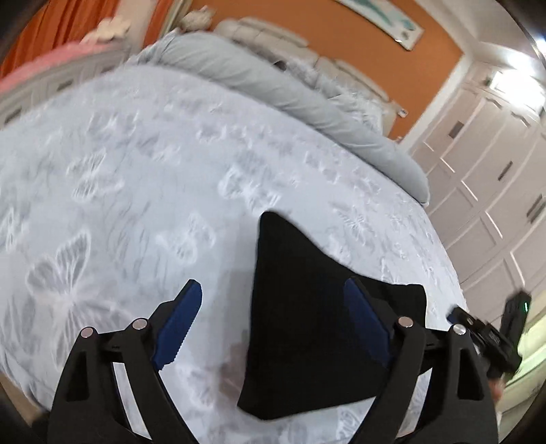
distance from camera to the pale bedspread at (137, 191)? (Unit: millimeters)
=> Depth: 257mm.
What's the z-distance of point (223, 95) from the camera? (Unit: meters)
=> About 0.68m from the camera.
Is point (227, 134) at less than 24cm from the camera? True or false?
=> false
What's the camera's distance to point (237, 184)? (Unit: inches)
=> Roughly 15in.
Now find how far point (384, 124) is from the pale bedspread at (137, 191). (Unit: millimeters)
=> Roughly 2025mm in a straight line.
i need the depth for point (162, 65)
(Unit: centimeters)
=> Roughly 70cm from the viewpoint.
